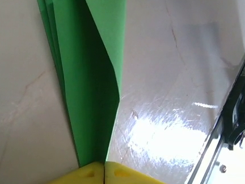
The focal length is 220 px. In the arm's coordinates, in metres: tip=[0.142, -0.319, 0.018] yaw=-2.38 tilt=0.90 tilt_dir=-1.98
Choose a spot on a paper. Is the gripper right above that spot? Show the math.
Paper: at (88, 69)
Spot straight below the gripper: (95, 170)
Gap right in the picture ≈ -0.007 m
Gap up in the picture ≈ 0.044 m
Picture right, in the arm's axes = (cos(yaw), sin(yaw)) = (cos(-2.38), sin(-2.38)) = (-0.724, -0.690)
Picture up, in the arm's axes = (-sin(yaw), cos(yaw)) = (0.690, -0.724)
Move = gap right × picture right + gap up × picture up = -0.007 × (-0.724, -0.690) + 0.044 × (0.690, -0.724) = (0.035, -0.027) m
Goal = tip + move = (0.142, -0.319) + (0.035, -0.027) = (0.177, -0.346) m
Length of the move = √(0.035² + (-0.027)²) = 0.044 m
Lined up (within 0.02 m)? 0.044 ≥ 0.02, so no
